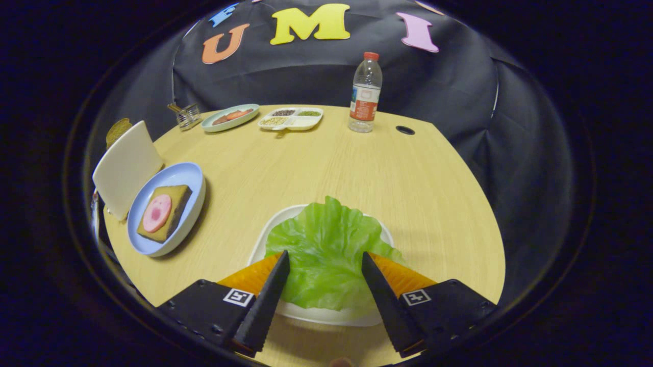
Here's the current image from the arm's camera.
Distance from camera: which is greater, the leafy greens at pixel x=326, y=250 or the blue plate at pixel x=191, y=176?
The blue plate.
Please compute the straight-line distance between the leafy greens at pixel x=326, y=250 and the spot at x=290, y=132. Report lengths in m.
0.315 m.
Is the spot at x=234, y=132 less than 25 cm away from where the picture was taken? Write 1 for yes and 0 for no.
0
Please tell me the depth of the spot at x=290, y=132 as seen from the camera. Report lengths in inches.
14.0 in.
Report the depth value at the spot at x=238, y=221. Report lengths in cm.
17.4 cm.
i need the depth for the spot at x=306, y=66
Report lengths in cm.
47.5 cm.
